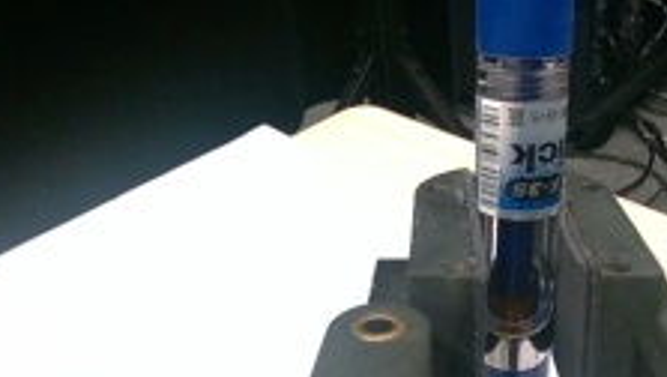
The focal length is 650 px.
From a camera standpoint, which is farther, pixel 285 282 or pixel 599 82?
pixel 599 82

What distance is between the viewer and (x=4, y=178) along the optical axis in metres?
1.009

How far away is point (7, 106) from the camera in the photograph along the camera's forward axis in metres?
0.990

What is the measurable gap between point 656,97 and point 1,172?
159.7 cm

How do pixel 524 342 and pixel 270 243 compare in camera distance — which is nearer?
pixel 524 342

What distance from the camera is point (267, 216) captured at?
40.8 centimetres

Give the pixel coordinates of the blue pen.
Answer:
[521, 55]

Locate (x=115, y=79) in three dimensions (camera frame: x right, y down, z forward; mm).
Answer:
(-333, -171, 1092)

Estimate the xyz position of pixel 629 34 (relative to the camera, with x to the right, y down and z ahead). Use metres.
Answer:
(0.788, -0.413, 1.628)

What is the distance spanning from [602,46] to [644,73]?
0.197 meters

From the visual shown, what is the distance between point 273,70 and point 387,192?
94.5 cm

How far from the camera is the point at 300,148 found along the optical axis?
1.558ft

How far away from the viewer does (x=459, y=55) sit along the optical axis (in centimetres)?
149.9

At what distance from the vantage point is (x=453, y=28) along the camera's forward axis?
145.0cm

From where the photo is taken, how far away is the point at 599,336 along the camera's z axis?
72 mm

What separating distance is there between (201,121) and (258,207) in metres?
0.839

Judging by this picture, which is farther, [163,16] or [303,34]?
[303,34]

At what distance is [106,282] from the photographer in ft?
1.249
